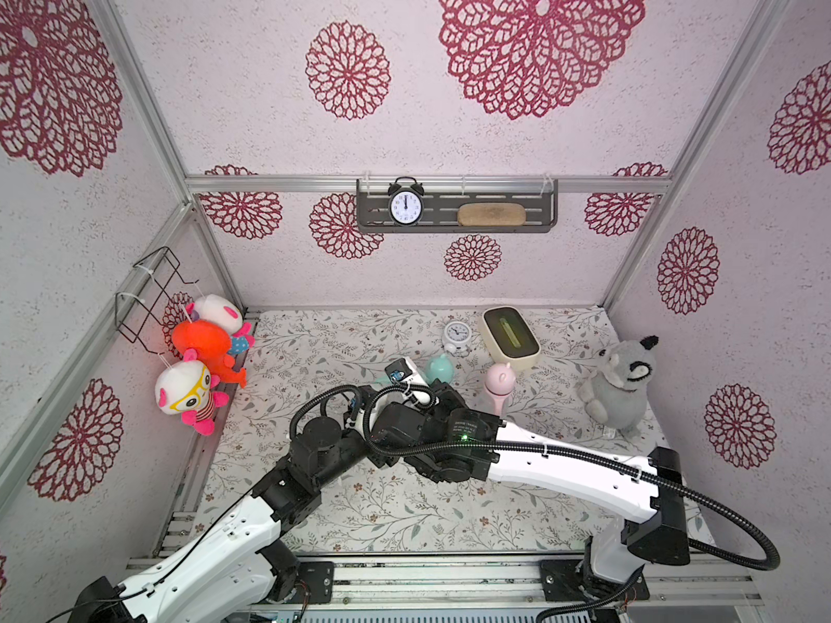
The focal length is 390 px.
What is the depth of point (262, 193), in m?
0.981
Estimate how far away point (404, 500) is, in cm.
86.3
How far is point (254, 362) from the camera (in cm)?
111.4
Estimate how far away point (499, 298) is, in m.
1.271
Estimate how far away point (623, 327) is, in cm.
121.0
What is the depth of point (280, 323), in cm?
120.3
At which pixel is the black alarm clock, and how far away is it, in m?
(406, 206), 0.914 m
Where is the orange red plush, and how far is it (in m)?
(208, 338), 0.909 m
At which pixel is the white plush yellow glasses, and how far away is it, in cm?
(186, 388), 81.7 cm
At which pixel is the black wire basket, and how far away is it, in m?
(132, 313), 0.745 m
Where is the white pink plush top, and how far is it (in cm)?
(209, 308), 95.4 cm
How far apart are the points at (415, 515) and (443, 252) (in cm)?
71.2
